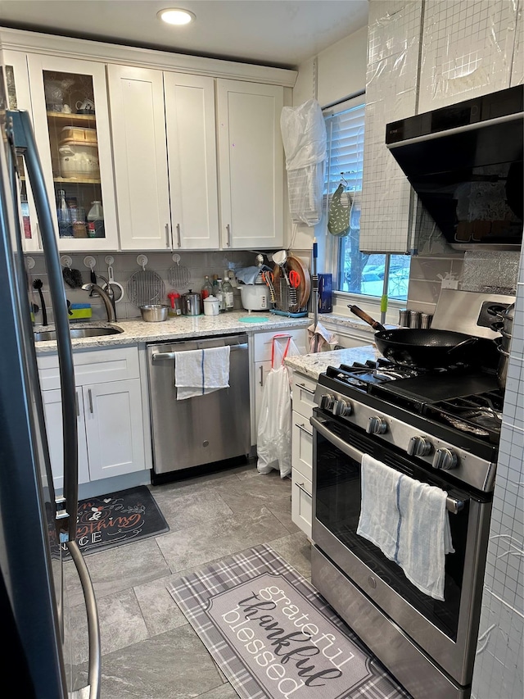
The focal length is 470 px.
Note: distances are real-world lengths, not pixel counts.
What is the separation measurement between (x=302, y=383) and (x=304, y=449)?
29cm

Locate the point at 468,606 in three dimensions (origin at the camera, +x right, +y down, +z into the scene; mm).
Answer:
(536, 667, 1218)

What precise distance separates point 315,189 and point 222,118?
2.43ft

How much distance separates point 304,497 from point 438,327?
947 mm

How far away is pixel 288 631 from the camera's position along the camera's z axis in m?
1.78

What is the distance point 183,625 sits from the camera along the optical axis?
71.4 inches

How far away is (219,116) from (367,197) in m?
1.37

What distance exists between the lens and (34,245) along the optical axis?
8.28 ft

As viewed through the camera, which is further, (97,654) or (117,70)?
(117,70)

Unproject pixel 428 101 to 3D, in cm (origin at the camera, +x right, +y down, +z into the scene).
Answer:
(62, -92, 174)

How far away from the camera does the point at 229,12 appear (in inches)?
91.4

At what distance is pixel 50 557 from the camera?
52cm

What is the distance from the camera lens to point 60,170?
2.64 m

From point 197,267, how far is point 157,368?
98 cm

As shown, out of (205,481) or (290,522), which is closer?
(290,522)

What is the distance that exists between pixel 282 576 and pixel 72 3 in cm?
284

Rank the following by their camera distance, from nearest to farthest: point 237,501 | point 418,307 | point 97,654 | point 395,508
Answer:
point 97,654, point 395,508, point 418,307, point 237,501

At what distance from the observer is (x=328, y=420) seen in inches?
67.7

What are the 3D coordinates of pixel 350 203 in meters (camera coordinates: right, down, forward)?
(0.54, -0.88, 2.83)

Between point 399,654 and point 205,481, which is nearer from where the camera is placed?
point 399,654

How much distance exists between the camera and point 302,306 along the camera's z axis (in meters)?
3.15

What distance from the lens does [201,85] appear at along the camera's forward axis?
2.86 metres

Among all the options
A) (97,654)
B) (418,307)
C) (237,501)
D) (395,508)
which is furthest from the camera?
(237,501)
